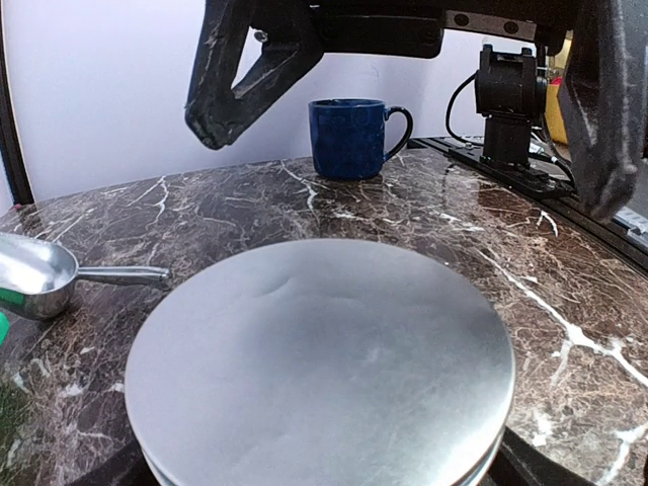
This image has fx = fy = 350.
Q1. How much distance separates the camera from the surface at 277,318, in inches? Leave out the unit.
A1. 3.1

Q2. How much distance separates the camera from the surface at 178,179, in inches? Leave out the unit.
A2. 17.5

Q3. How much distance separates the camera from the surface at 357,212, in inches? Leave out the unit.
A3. 12.1

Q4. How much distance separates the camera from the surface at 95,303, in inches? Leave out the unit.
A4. 7.9

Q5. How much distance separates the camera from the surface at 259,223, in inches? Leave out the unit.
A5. 11.7

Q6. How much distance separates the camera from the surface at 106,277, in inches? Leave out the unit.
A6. 7.6

